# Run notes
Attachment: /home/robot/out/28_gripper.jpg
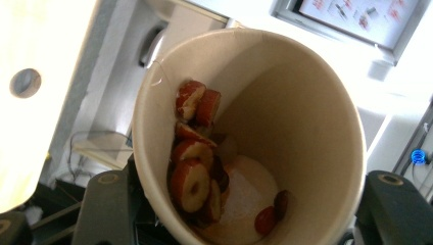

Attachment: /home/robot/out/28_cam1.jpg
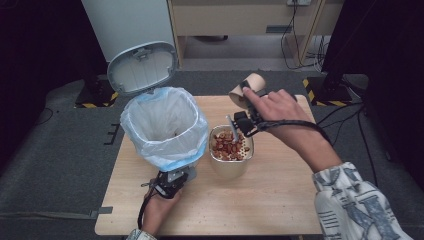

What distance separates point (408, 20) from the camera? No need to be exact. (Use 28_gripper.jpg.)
I'd estimate 1240 mm.
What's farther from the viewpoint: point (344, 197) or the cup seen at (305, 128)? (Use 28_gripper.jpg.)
the cup seen at (305, 128)
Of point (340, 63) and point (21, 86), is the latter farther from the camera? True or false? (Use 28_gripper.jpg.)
False.
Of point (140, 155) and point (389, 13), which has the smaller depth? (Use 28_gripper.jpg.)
Point (140, 155) is nearer the lens.
